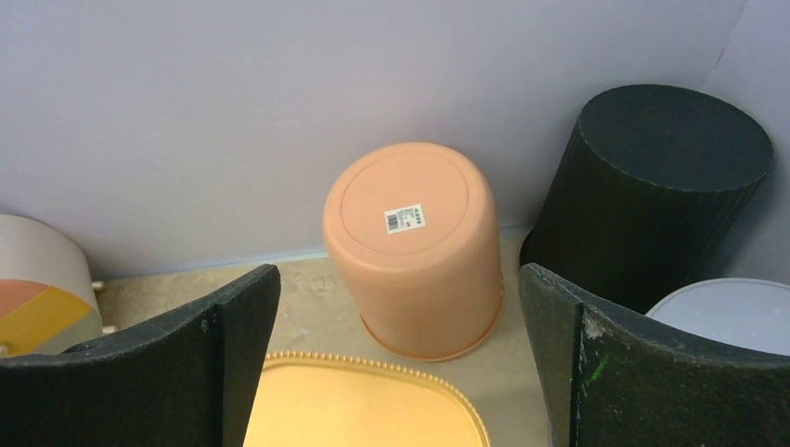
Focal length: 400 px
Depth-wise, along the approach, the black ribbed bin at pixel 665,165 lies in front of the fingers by 210 millimetres.
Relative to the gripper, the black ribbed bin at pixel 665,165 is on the right.
